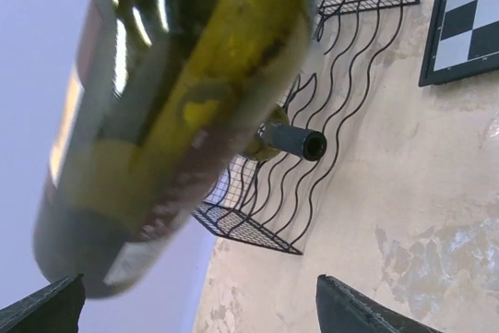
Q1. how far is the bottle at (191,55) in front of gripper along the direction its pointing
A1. 3.2 centimeters.

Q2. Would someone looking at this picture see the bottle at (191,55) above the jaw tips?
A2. Yes.

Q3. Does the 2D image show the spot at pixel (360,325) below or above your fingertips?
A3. Below.

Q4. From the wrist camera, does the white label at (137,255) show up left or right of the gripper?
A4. Left.

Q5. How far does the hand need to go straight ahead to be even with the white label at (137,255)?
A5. 3.9 centimeters.

